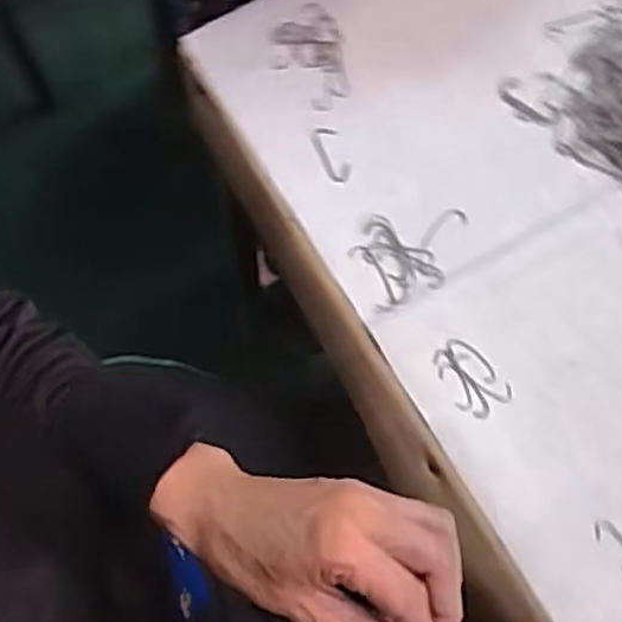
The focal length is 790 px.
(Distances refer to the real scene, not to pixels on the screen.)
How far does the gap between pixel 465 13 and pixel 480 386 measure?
0.918 feet

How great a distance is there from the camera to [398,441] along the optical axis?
0.522 metres

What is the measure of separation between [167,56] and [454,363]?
3.865 feet

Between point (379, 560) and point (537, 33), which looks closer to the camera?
point (379, 560)

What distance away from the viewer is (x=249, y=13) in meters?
0.601

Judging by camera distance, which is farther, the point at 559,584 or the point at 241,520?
the point at 559,584

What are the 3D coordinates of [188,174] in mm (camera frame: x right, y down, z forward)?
(-243, -270, 1554)

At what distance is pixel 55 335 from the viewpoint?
419mm

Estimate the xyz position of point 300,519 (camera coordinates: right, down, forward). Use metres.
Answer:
(-0.005, 0.091, 0.346)

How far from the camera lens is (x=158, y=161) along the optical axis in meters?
1.561

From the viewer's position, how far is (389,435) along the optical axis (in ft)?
1.728

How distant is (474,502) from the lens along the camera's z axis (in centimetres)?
49.4

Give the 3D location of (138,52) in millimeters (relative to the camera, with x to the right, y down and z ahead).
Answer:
(-336, -501, 1517)

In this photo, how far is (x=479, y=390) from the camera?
518mm

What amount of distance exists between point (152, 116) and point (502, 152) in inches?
43.46

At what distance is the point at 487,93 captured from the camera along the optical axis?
584mm

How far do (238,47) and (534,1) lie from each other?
22.4 cm

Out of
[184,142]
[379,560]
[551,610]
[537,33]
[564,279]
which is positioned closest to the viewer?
[379,560]

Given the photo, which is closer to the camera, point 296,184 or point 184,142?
point 296,184

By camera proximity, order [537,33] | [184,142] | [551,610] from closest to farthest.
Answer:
[551,610], [537,33], [184,142]

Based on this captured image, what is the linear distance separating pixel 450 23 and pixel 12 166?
4.095 ft

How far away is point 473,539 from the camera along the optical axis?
497mm

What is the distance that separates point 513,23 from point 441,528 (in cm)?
39.9
